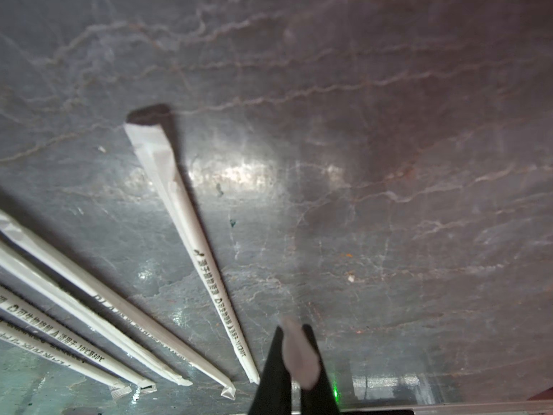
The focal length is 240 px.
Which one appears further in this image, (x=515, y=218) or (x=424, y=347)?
(x=424, y=347)

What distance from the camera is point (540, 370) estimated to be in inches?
8.79

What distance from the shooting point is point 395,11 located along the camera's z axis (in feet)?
0.191

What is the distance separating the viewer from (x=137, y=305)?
14.9 cm

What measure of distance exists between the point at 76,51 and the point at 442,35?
0.320 ft

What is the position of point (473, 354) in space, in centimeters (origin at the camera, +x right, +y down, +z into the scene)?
(17.0, 11.8, 19.6)

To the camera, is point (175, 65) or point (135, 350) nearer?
point (175, 65)

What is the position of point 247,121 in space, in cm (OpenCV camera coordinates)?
(-0.9, -2.6, 7.8)

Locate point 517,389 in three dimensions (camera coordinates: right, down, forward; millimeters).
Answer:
(282, 198, 262)

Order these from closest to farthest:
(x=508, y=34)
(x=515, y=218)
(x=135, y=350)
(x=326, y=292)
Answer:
(x=508, y=34) < (x=515, y=218) < (x=326, y=292) < (x=135, y=350)

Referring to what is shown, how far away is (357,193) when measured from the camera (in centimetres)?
9.4

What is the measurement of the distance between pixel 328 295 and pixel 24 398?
0.324 m

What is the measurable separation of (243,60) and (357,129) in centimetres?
4.0

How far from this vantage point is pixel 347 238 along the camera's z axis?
110 millimetres

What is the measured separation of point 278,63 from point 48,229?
0.115m

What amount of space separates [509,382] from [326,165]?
346 millimetres

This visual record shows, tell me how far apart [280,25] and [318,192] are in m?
0.053

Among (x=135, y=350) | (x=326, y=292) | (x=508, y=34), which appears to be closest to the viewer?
(x=508, y=34)

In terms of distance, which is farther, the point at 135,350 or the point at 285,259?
the point at 135,350

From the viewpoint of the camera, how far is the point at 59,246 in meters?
0.118

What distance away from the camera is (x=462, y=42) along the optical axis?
61mm

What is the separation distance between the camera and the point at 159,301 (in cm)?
14.6

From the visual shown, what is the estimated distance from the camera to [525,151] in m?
0.080
